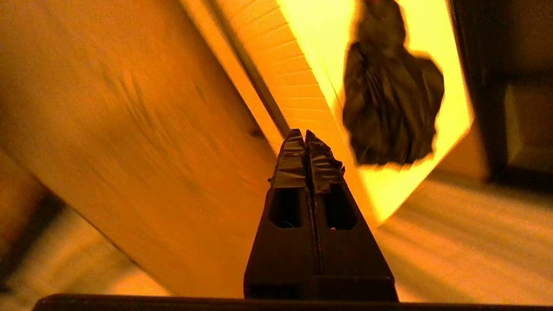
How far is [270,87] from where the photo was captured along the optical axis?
478 mm

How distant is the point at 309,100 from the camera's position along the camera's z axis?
415mm

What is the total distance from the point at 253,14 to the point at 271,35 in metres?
0.039

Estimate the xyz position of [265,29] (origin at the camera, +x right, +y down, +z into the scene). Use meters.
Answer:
(-0.015, -0.173, 0.383)

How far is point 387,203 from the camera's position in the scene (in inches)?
19.13

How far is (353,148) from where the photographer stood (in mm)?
421

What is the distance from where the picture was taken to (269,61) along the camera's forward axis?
1.410ft

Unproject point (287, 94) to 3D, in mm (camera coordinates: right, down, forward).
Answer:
(18, -98, 449)

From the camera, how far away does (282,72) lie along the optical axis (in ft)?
1.386

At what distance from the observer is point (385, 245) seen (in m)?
0.733

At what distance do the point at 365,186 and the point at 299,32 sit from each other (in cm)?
25.5

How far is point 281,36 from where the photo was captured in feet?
1.202

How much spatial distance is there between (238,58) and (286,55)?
13.7 cm
